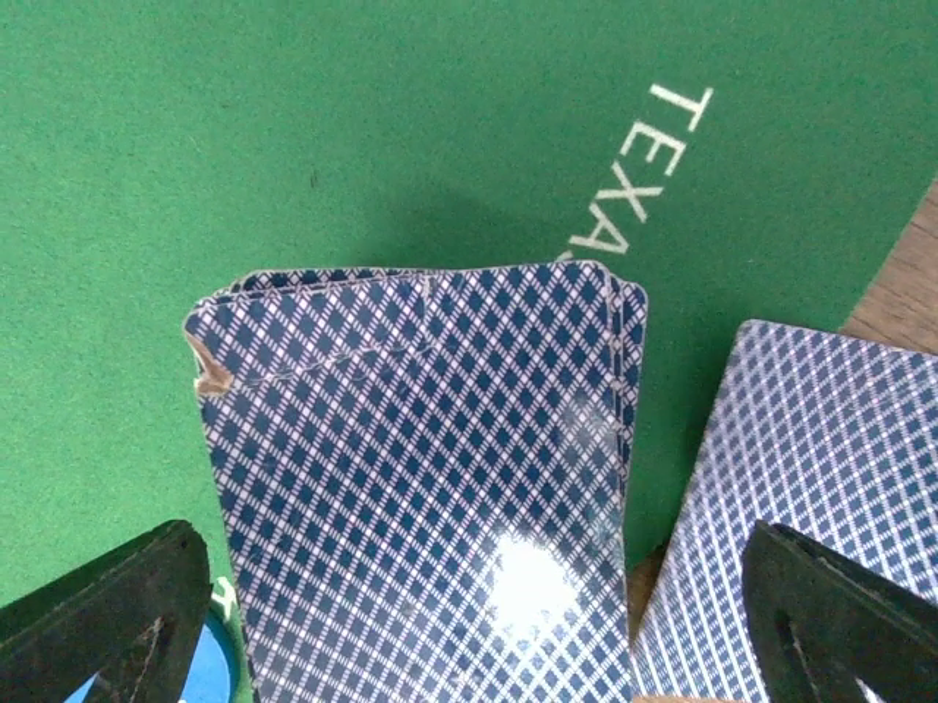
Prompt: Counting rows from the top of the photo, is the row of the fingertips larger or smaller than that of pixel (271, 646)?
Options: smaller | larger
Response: smaller

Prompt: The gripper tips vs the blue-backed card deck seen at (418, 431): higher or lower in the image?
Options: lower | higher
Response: lower

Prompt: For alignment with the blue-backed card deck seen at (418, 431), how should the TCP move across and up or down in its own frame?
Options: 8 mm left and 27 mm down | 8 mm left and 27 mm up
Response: 8 mm left and 27 mm up

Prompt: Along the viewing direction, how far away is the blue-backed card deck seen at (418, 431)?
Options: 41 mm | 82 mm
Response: 82 mm

